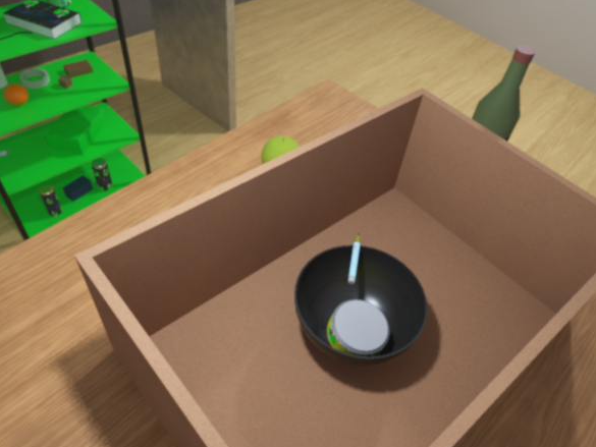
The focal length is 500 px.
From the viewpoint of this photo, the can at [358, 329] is 27 inches away.
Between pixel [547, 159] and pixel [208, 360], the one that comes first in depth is pixel [208, 360].
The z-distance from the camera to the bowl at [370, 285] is 31 inches.
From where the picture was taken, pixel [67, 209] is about 83 inches away.
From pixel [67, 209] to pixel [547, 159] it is 93 inches.
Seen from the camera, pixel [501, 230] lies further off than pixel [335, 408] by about 6 inches.
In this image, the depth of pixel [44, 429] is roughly 25 inches.
